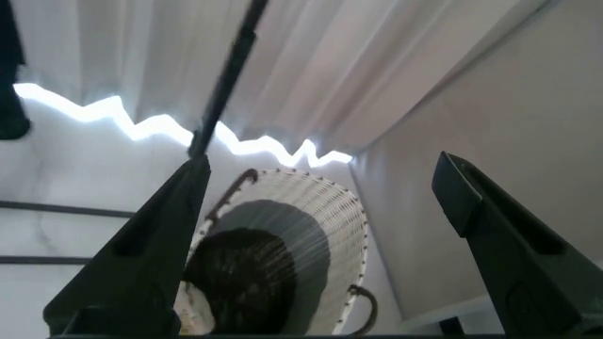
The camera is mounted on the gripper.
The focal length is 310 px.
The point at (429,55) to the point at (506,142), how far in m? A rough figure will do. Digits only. 0.39
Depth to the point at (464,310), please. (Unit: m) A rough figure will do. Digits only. 0.98
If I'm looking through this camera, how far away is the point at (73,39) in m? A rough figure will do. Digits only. 0.79
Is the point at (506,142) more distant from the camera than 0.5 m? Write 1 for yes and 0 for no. 1
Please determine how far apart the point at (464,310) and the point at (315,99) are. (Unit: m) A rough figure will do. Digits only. 0.87
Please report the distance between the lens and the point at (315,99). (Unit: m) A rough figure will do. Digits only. 1.11
